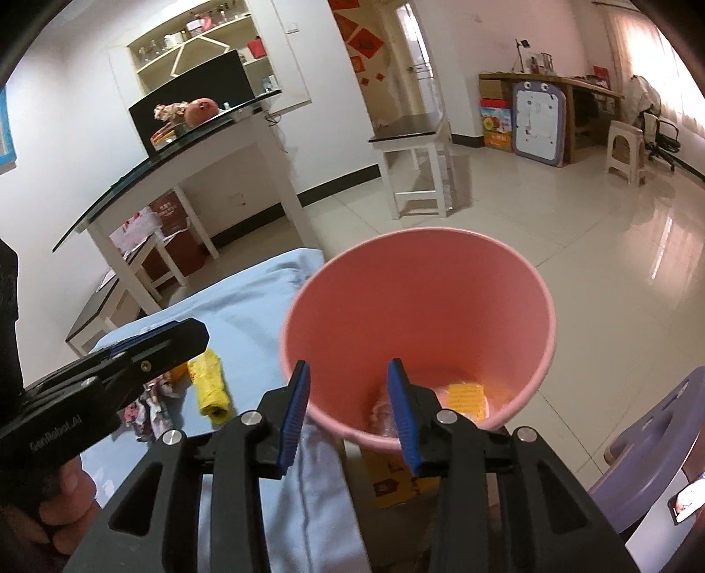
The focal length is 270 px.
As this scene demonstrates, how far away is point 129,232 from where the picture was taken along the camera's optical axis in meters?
1.176

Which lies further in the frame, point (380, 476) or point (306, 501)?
point (380, 476)

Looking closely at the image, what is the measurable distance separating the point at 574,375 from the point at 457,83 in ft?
8.319

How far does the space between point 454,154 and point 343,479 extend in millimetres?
2493

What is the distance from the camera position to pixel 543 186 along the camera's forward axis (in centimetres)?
129.6

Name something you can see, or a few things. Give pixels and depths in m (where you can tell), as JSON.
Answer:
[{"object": "cardboard box", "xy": [397, 476], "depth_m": 0.307}, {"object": "pink bucket", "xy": [441, 282], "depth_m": 0.304}, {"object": "yellow wrapper", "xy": [210, 388], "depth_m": 0.205}, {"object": "orange-yellow wrapper", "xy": [465, 395], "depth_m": 0.335}, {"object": "purple stool", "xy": [661, 437]}, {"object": "light blue cloth", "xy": [247, 309], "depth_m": 0.314}]

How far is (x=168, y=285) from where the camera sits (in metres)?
1.674

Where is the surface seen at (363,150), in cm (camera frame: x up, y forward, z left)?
(112.7, 183.8, -9.9)

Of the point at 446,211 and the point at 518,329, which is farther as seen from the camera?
the point at 446,211

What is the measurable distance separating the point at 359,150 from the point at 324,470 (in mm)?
2086

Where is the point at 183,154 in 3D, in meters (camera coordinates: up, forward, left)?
(0.386, 0.546, 0.443)

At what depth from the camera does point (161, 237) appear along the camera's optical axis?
146.6 centimetres

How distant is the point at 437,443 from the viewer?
68 mm

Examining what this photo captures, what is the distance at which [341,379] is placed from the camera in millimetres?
276

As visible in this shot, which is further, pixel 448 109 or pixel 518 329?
pixel 448 109

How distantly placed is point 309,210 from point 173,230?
3.202 ft

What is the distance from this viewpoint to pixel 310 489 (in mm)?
136

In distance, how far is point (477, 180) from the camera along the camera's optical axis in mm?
1538
